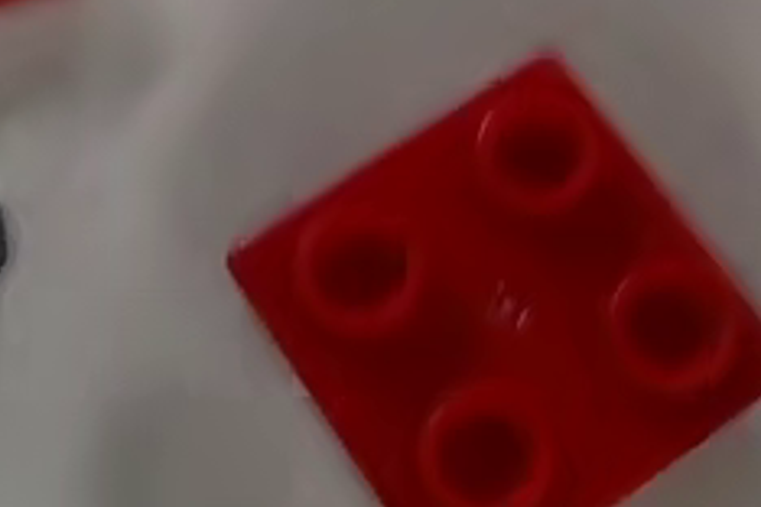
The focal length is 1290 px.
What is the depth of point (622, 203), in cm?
10.9
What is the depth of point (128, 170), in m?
0.132
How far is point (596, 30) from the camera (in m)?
0.137
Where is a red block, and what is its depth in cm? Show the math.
Location: (508, 323)
Edges: (388, 146), (629, 493)
Span in pixels = √((629 − 388)² + (493 − 146)²) = 422 px
Physical span ≈ 3.5 cm
Distance = focal length × physical span ÷ span in pixels = 1290 × 3.5 ÷ 422 = 10.7 cm
